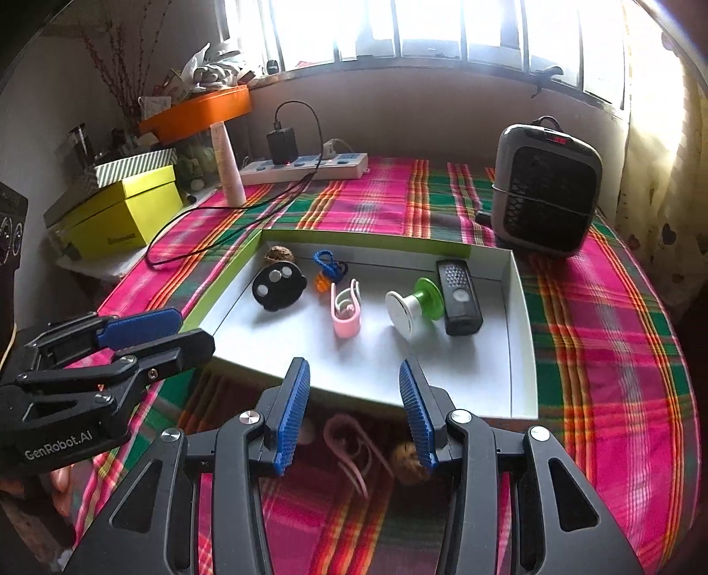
Along the camera's viewing axis, the spot at (x=536, y=281) is 22.0 centimeters out.
Comparing the spot at (x=154, y=397) with the spot at (x=263, y=449), the object at greater depth is the spot at (x=154, y=397).
The depth of the spot at (x=388, y=232) is 29.4 centimeters.
Looking through the camera, the spot at (x=482, y=421) is about 7.3 centimeters away.
Along the camera's viewing axis, the spot at (x=584, y=325) is 17.7 centimeters out.
Along the camera's viewing axis, the spot at (x=305, y=392) is 10.6 centimeters out.
